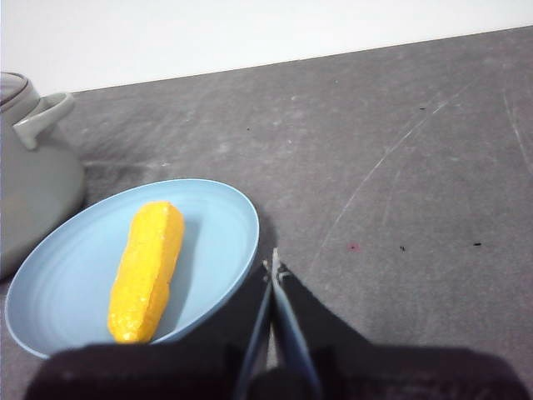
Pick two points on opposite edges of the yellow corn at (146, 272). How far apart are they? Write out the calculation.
True size ≈ 3.8 cm
Endpoints: (120, 265), (170, 279)
Apparent size = √((170 - 120)² + (279 - 265)²) = 52 px
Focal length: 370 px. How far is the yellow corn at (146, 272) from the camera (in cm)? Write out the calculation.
Depth = focal length × true size / apparent size = 370 × 3.8 / 52 = 27.0 cm
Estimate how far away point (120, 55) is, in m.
0.753
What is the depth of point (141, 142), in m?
0.532
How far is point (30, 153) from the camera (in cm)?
32.0
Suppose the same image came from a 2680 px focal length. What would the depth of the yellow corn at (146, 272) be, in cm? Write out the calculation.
Depth = focal length × true size / apparent size = 2680 × 3.8 / 52 = 195.8 cm
